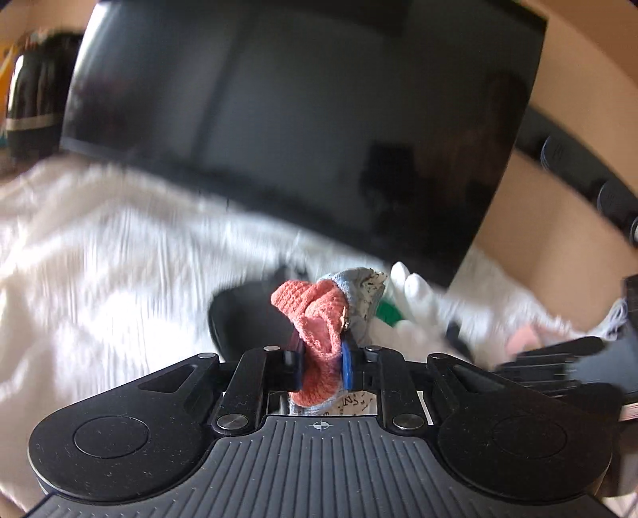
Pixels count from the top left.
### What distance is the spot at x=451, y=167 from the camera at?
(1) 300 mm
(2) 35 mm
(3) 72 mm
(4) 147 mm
1

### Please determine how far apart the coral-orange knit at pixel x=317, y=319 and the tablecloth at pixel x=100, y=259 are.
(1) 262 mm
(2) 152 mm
1

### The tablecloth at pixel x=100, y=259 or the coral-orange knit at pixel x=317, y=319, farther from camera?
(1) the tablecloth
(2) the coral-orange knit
1

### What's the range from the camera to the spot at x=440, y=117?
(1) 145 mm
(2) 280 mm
2

